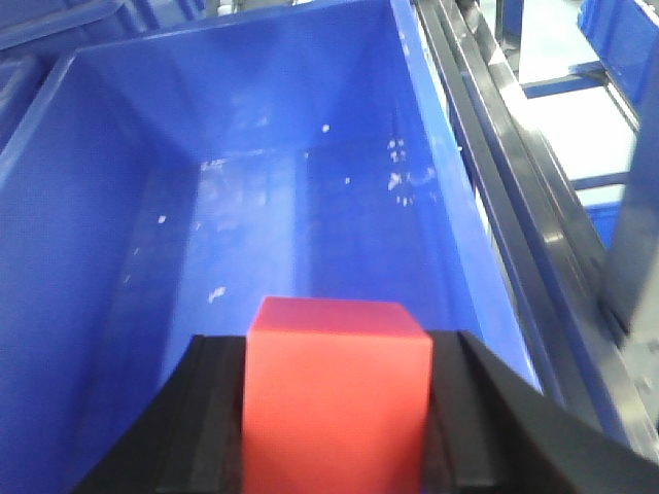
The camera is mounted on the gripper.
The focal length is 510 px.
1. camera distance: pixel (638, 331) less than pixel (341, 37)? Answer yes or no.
Yes.
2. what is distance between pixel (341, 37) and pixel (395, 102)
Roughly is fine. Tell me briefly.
The 3D distance between pixel (341, 37) and pixel (395, 102) comes to 93 millimeters.
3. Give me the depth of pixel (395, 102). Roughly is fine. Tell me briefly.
The picture puts pixel (395, 102) at a depth of 571 millimeters.
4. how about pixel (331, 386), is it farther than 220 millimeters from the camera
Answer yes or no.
No.
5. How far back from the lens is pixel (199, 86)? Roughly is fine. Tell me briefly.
Pixel (199, 86) is at a depth of 561 millimeters.
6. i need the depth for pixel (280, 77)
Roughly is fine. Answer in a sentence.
Relative to the camera, pixel (280, 77) sits at a depth of 558 millimeters.
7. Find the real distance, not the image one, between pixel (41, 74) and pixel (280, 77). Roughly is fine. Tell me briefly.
distance from pixel (41, 74) to pixel (280, 77) is roughly 252 millimeters
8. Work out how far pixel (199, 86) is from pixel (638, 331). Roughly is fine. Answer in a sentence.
In the real scene, pixel (199, 86) and pixel (638, 331) are separated by 472 millimeters, point to point.
